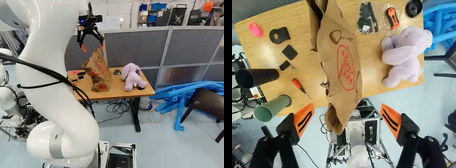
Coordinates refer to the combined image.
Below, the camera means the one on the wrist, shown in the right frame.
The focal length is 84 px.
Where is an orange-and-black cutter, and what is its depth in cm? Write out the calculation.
Location: (393, 18)
Opposite edges: (388, 8), (396, 27)
Span in the image = sqrt((396 - 388)**2 + (27 - 8)**2) = 21 px
True span ~ 10.5 cm
Depth = focal length * true span / span in the image = 84 * 10.5 / 21 = 42.0 cm
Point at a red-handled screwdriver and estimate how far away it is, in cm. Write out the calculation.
Location: (298, 85)
Opposite edges: (293, 79), (310, 99)
Span in the image = sqrt((310 - 293)**2 + (99 - 79)**2) = 26 px
True span ~ 16.2 cm
Depth = focal length * true span / span in the image = 84 * 16.2 / 26 = 52.3 cm
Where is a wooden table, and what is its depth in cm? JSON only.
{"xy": [307, 89], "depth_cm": 54.2}
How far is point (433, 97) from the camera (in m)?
1.388
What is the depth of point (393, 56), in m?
0.393
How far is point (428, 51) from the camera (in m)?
1.180
